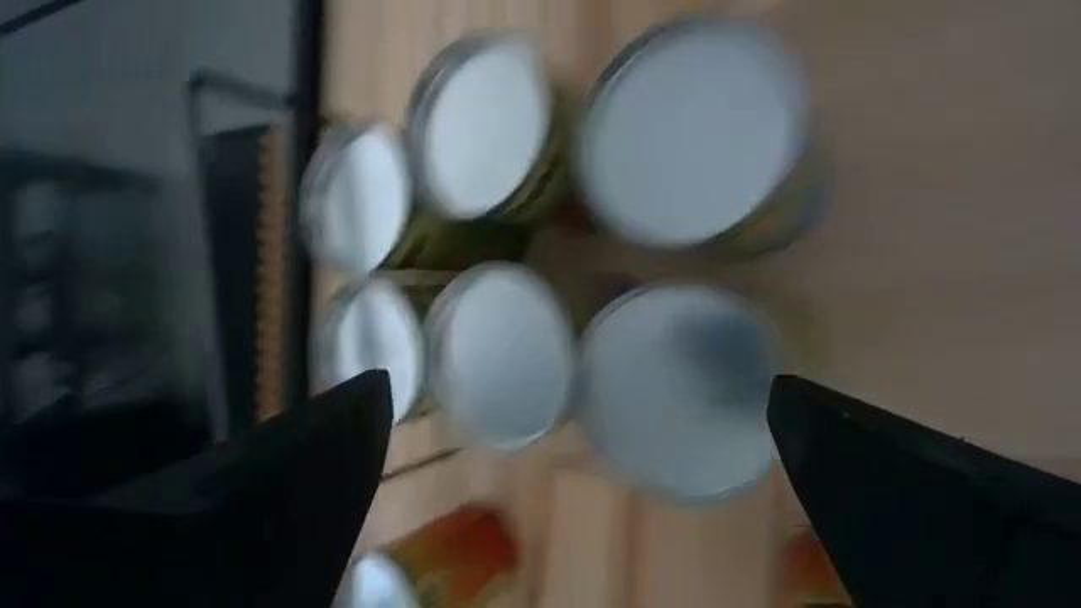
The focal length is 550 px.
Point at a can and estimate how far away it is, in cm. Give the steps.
Position in the image: (700, 171)
Endpoints: (578, 135), (808, 135)
Size in pixels = 808 - 578 = 230 px
Physical size: about 7.1 cm
Distance = focal length * physical size / size in pixels = 550 * 7.1 / 230 = 17.0 cm
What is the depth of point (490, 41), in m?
0.205
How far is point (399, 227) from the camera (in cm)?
22.6
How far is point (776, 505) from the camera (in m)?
0.287
